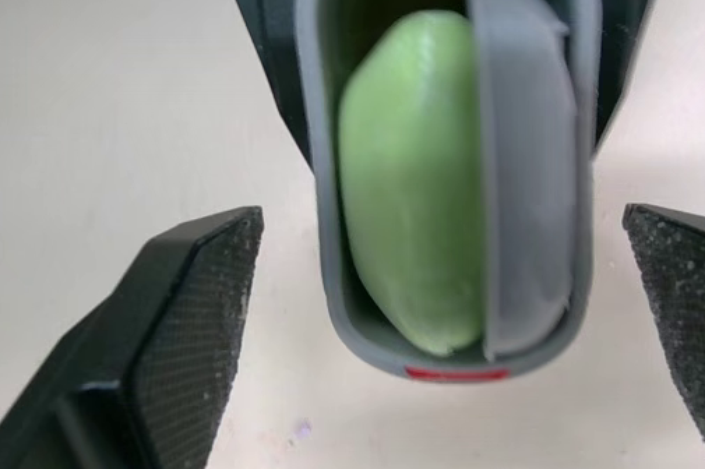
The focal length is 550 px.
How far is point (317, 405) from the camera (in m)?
0.130
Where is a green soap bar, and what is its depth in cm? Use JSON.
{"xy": [408, 113], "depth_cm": 6.3}
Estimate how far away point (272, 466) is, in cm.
13.0
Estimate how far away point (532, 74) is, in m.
0.061
